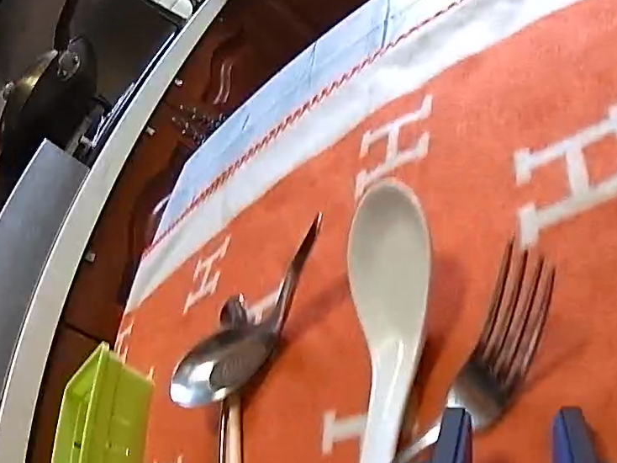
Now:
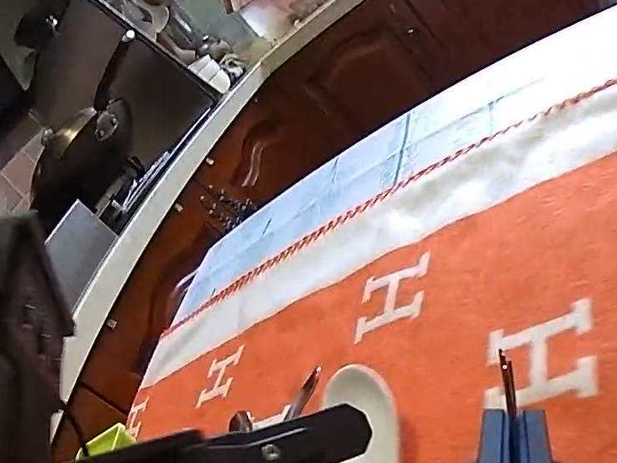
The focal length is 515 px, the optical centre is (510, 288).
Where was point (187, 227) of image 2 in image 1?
[160, 149]
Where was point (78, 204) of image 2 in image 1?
[46, 143]
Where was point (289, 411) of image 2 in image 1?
[285, 284]
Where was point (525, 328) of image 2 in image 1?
[555, 143]
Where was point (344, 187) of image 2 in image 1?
[325, 65]
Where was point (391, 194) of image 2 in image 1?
[380, 55]
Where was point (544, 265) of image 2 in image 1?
[565, 82]
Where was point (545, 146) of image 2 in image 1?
out of view
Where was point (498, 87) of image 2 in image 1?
out of view
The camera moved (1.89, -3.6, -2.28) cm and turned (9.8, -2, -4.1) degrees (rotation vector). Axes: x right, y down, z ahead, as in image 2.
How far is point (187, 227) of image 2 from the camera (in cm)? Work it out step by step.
In image 1: (160, 149)
Lens distortion: too large to triangulate
Depth by eye ≈ 68.3 cm
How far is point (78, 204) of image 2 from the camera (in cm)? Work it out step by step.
In image 1: (46, 143)
Lens distortion: too large to triangulate
Depth by eye ≈ 53.7 cm
